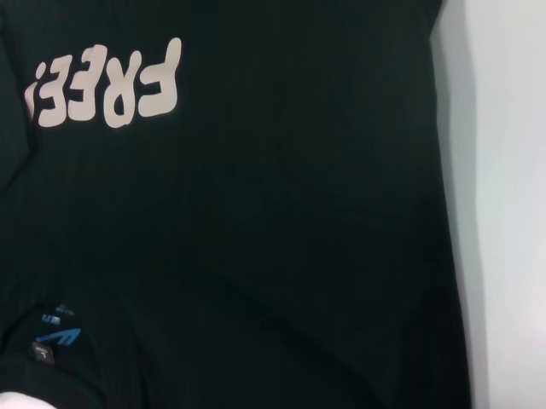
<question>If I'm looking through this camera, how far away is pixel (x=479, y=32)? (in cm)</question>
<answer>20.9 cm</answer>
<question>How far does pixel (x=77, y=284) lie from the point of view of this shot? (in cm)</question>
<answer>33.5 cm</answer>
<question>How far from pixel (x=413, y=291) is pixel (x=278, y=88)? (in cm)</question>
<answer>12.2 cm</answer>
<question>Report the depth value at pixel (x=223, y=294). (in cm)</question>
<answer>26.3 cm</answer>
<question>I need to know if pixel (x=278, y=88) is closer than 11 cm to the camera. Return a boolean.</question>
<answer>False</answer>
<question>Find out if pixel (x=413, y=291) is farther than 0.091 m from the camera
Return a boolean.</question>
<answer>True</answer>
